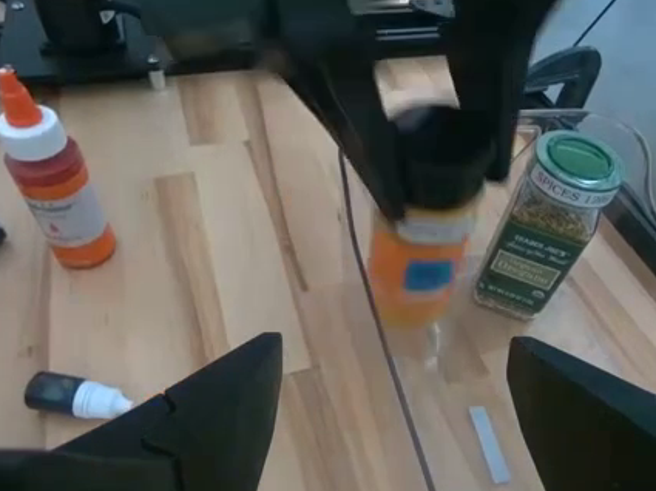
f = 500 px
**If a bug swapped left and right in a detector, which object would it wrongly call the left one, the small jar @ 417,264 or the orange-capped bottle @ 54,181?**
the small jar

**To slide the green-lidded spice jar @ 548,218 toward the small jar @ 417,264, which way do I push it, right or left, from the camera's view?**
left

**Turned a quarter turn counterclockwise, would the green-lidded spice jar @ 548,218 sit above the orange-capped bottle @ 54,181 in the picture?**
yes

